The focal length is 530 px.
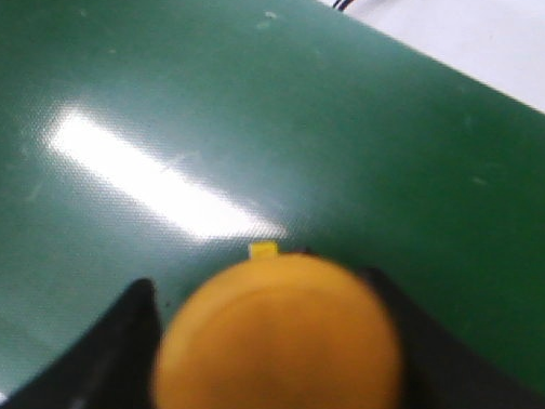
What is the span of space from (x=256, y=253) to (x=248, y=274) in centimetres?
4.8

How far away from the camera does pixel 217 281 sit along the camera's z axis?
102mm

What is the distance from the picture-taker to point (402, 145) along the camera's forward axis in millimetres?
160

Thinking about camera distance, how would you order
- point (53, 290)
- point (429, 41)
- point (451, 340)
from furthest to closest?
point (429, 41)
point (53, 290)
point (451, 340)

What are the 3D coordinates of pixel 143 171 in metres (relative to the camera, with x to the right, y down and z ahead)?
(-0.039, -0.010, 0.159)

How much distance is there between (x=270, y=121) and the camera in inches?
6.32

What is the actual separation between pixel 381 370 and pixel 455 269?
0.241 ft

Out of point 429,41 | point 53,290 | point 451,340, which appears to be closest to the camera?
point 451,340

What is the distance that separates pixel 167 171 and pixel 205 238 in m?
0.023

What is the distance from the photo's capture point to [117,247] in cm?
15.6

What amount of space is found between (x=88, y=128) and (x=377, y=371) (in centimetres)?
11.3

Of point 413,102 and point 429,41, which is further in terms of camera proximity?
point 429,41

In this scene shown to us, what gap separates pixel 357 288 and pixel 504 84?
17.9 centimetres

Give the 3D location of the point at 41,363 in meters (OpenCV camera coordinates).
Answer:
(-0.066, 0.045, 0.153)

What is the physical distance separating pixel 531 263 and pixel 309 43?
9.1 cm

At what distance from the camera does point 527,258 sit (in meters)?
0.157

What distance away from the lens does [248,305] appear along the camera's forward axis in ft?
0.308

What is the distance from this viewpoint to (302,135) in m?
0.160

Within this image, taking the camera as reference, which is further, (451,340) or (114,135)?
(114,135)

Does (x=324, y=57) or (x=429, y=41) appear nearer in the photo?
(x=324, y=57)

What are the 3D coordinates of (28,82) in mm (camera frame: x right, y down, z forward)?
(-76, -38, 162)

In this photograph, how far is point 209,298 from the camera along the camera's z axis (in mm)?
98

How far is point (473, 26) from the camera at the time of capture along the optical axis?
0.241 m
